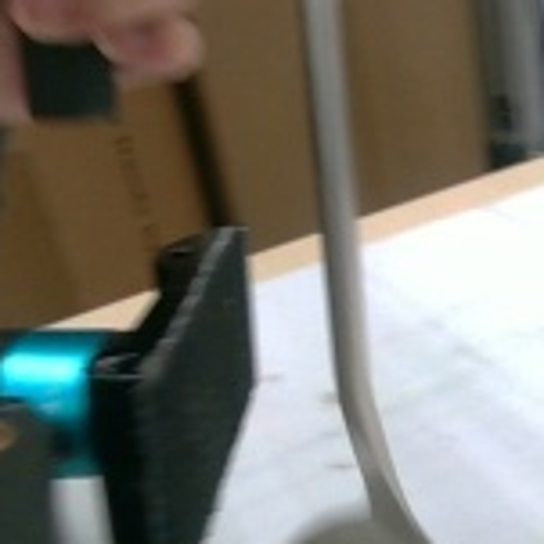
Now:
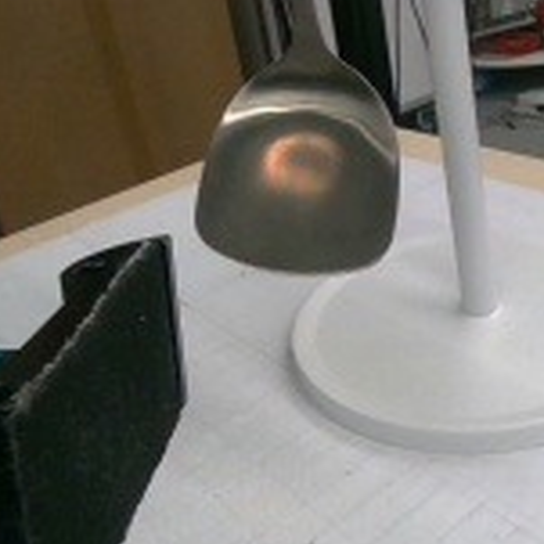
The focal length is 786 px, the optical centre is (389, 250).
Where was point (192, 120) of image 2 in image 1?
[427, 128]
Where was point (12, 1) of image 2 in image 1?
[267, 3]
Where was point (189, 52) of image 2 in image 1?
[427, 57]
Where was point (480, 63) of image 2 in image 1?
out of view
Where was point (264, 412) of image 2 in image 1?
out of view
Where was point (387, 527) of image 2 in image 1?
out of view
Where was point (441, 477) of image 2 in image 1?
out of view
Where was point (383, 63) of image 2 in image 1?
out of view
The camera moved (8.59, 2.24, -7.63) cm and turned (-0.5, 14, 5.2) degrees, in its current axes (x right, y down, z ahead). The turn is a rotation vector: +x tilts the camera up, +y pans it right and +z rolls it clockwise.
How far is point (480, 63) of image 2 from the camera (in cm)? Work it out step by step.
In image 1: out of view, so can't triangulate
Depth ≈ 308.3 cm
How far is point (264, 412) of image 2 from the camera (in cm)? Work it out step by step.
In image 1: out of view, so can't triangulate
Depth ≈ 39.7 cm
